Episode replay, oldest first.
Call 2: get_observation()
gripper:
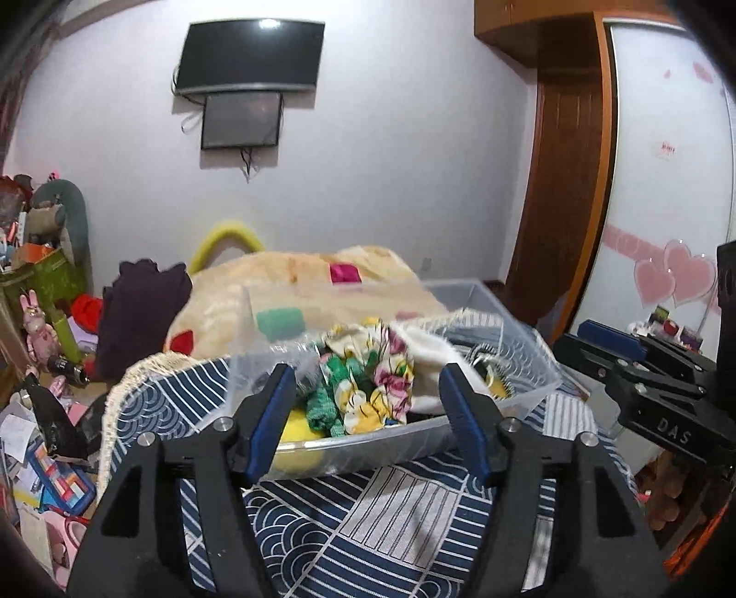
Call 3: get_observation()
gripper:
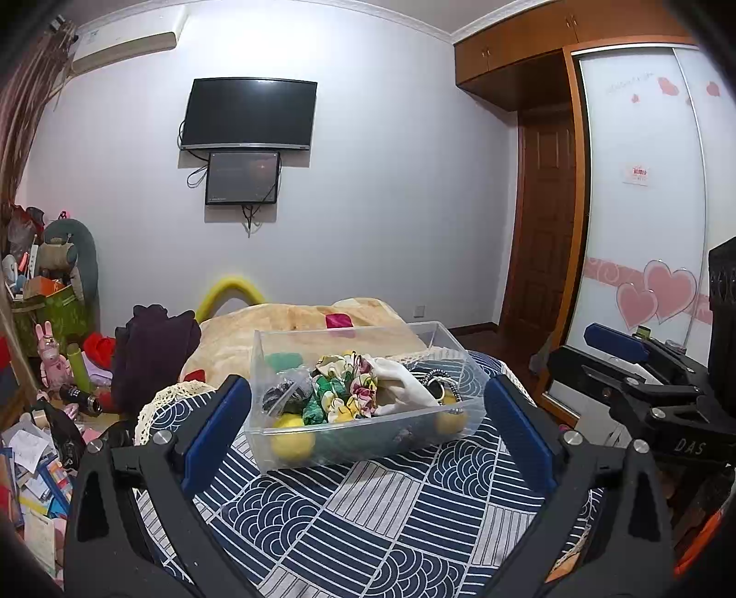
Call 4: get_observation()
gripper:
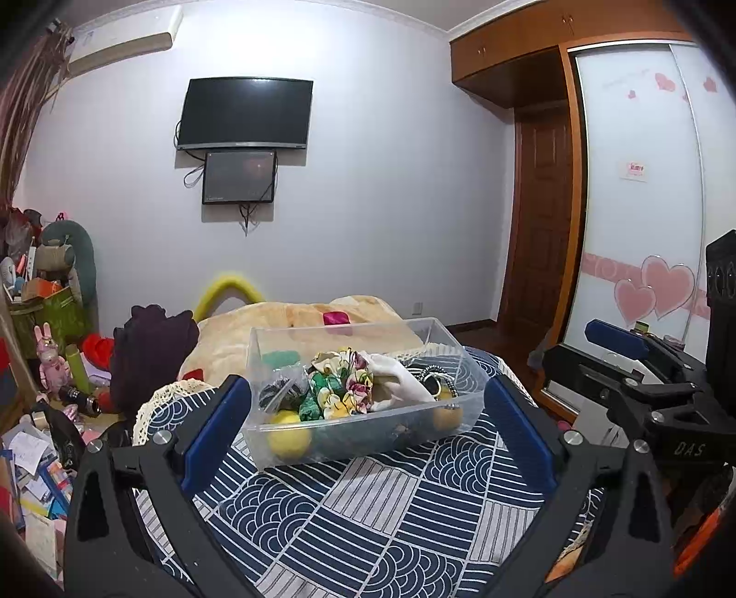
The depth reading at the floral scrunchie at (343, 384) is 10.5 in.
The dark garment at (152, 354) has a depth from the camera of 23.0 in.
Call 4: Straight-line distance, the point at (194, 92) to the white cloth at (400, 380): 67.1 in.
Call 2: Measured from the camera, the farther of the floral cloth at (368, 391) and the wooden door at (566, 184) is the wooden door.
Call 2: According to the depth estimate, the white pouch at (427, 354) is 7.3 in from the camera.
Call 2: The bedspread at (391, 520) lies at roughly 6.3 in from the camera.
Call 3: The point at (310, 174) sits 58.5 in from the camera.
